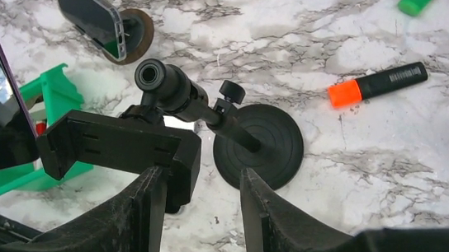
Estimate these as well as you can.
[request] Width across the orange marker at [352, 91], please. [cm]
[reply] around 2.4 cm
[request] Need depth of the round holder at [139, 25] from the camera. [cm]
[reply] around 49.6 cm
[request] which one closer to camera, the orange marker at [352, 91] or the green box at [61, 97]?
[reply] the orange marker
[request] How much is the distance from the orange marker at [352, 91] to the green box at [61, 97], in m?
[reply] around 0.391 m
